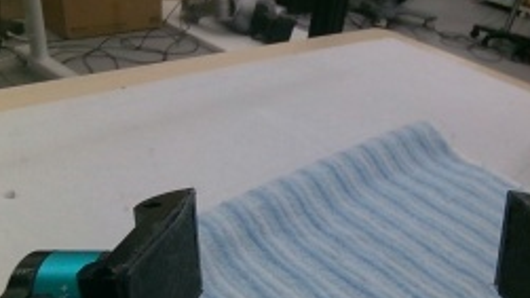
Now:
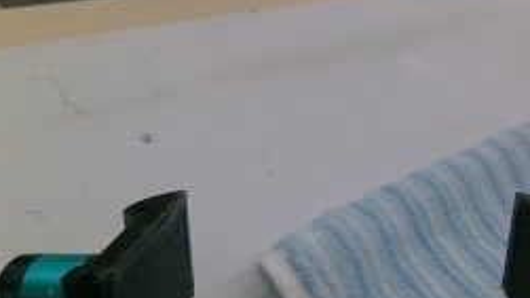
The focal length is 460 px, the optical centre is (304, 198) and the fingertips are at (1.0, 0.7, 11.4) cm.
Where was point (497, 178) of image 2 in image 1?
[324, 188]
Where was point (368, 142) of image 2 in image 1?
[218, 176]
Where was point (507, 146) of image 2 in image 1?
[334, 163]
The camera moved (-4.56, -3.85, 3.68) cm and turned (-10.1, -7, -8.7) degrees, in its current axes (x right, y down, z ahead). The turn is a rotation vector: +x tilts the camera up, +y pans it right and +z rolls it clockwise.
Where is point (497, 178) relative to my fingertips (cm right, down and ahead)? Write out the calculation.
Match in image 1: (324, 188)
Lens distortion: small
Corrected for the turn = (324, 188) rotated by (10.1, 7, 8.7) degrees = (389, 113)
Parallax in x = 389 - 497 = -108 px
Pixels from centre = 389 - 304 = 85 px
Depth = (focal length · move right - pixels from centre · move ahead) / parallax = (460 · (-4.56) - 85 · 3.68) / (-108) = (-2097.6 - 312.8) / (-108) = -2410.4 / (-108) = 22.3 cm
Right of the camera = (x - centre x) · depth / focal length = (497 - 304) · 22.3 / 460 = 9.4 cm
Down from the camera = (y - centre y) · depth / focal length = (178 - 198) · 22.3 / 460 = -1.0 cm
From the fingertips = (right, down, depth) - fingertips = (9.4, -1.0, 22.3) - (1.0, 0.7, 11.4) = (8.4, -1.7, 10.9) cm
Between the fingers? no
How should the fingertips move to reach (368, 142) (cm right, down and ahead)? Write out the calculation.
Match in image 1: (218, 176)
Lens distortion: small
Corrected for the turn = (218, 176) rotated by (10.1, 7, 8.7) degrees = (284, 86)
Parallax in x = 284 - 368 = -84 px
Pixels from centre = 284 - 304 = -20 px
Depth = (focal length · move right - pixels from centre · move ahead) / parallax = (460 · (-4.56) - (-20) · 3.68) / (-84) = (-2097.6 - (-73.6)) / (-84) = -2024 / (-84) = 24.1 cm
Right of the camera = (x - centre x) · depth / focal length = (368 - 304) · 24.1 / 460 = 3.4 cm
Down from the camera = (y - centre y) · depth / focal length = (142 - 198) · 24.1 / 460 = -2.9 cm
From the fingertips = (right, down, depth) - fingertips = (3.4, -2.9, 24.1) - (1.0, 0.7, 11.4) = (2.4, -3.6, 12.7) cm
Between the fingers? no
